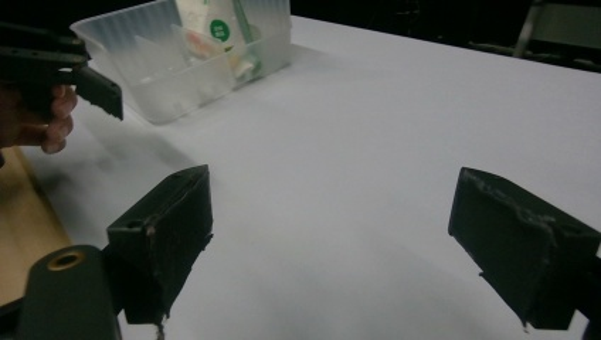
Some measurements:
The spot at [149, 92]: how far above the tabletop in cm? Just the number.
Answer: 4.2
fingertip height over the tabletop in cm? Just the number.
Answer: 9.8
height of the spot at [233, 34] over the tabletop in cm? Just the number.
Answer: 6.2
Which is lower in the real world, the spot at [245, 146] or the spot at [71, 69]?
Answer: spot at [245, 146]
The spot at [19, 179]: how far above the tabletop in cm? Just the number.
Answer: 0.0
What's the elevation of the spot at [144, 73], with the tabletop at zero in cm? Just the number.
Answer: 1.6
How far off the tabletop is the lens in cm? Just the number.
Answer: 17.8
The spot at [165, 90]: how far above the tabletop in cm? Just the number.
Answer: 3.8
